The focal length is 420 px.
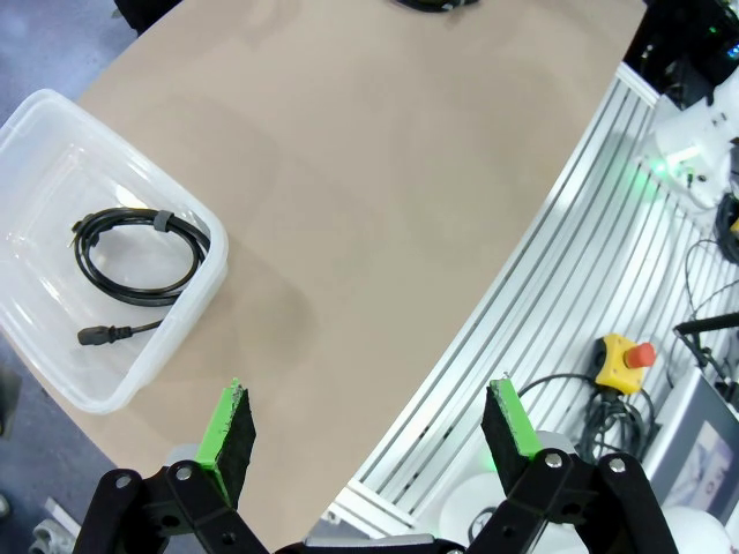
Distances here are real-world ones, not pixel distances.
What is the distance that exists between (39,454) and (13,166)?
134.9 cm

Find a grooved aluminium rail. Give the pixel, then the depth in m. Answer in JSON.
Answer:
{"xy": [576, 266], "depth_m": 0.635}

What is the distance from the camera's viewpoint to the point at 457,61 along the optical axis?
1.666 ft

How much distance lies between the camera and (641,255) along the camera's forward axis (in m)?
0.654

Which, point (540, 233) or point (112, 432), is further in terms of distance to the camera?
point (540, 233)

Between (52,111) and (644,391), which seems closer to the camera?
(52,111)

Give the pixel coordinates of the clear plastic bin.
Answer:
[173, 346]

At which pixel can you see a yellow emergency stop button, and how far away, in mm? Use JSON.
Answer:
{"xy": [622, 356], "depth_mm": 554}

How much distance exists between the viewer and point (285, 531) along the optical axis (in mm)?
395

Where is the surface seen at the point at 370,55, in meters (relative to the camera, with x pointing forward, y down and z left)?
(0.495, -0.301, -0.003)

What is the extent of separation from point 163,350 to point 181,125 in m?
0.290

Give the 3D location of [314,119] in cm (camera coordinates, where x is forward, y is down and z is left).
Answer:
(47.3, -19.8, 6.3)

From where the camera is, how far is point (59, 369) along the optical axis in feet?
0.989

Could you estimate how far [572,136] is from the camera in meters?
0.508

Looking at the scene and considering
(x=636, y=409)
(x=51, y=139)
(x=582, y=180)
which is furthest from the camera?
(x=582, y=180)

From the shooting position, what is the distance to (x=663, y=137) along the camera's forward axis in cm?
67.0

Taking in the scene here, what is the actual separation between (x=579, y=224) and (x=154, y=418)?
27.06 inches

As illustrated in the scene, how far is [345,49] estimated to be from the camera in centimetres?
49.4

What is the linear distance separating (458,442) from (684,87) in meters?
2.192

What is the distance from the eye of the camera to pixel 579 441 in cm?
56.5
